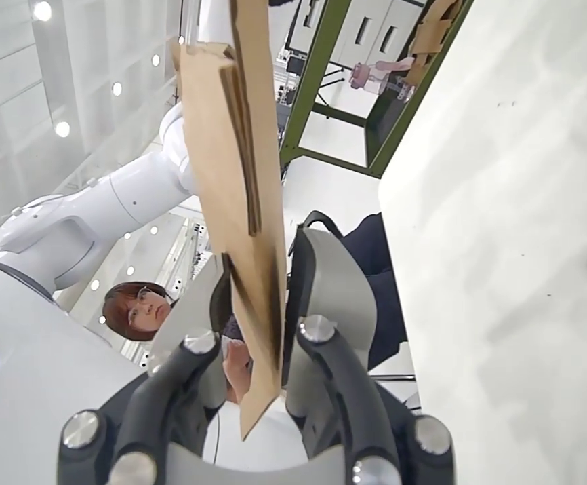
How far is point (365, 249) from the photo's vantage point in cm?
81.6

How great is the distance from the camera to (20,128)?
382.8 centimetres

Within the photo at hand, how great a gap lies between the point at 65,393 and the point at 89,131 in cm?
579.8

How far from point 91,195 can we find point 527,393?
1.820ft

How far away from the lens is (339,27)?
0.851 m

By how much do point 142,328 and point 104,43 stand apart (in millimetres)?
5392

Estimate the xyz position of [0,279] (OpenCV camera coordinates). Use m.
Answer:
(-0.334, 0.041, 0.329)

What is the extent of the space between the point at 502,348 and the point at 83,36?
18.809 feet

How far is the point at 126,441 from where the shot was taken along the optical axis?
5.8cm

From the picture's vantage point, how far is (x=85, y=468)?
0.185 feet

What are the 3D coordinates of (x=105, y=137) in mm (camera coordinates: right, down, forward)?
(-3237, -1809, 5275)

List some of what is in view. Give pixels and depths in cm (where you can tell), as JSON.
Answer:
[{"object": "white table", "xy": [556, 250], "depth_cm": 24.5}, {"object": "cardboard panel", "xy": [245, 197]}]

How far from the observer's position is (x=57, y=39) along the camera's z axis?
388.6cm

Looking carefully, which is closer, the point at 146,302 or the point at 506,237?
the point at 506,237

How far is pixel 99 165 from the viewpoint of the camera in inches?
208.77

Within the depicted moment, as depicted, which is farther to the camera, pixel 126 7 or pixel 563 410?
pixel 126 7

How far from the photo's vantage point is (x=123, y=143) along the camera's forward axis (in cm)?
571.3

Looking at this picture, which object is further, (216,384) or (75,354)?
(75,354)
